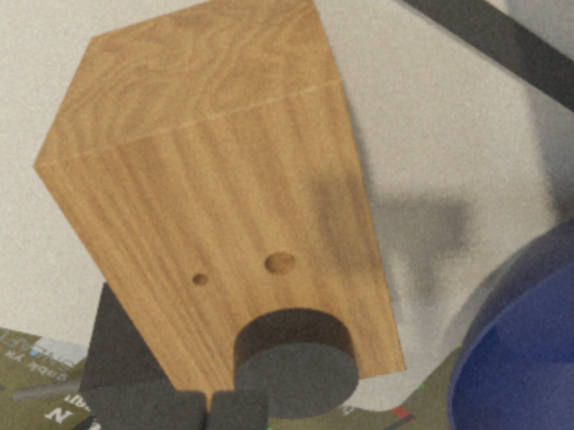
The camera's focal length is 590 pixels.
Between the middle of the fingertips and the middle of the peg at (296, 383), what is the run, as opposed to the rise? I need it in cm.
Around 5.7 cm.
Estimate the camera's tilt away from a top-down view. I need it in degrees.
Around 39 degrees.
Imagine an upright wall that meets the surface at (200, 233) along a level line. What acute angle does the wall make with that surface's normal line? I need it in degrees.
Around 0 degrees.
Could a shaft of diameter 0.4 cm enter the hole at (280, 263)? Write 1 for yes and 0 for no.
1
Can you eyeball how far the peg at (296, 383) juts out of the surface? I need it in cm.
Around 1.2 cm.
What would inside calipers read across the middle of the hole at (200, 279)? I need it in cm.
Around 0.4 cm.
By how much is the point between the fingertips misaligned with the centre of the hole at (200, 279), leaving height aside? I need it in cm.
Around 2.6 cm.
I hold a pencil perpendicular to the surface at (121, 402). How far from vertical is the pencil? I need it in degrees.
Around 0 degrees.
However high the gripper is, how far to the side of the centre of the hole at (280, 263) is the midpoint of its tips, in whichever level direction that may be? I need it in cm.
Around 2.6 cm.
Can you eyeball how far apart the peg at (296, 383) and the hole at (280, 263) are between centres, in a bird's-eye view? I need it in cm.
Around 3.3 cm.
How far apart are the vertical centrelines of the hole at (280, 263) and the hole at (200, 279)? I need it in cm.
Around 2.1 cm.
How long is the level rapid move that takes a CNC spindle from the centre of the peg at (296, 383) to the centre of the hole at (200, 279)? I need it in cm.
Around 3.7 cm.
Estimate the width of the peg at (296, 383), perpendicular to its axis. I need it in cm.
Around 3.4 cm.
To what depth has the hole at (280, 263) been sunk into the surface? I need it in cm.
Around 0.5 cm.
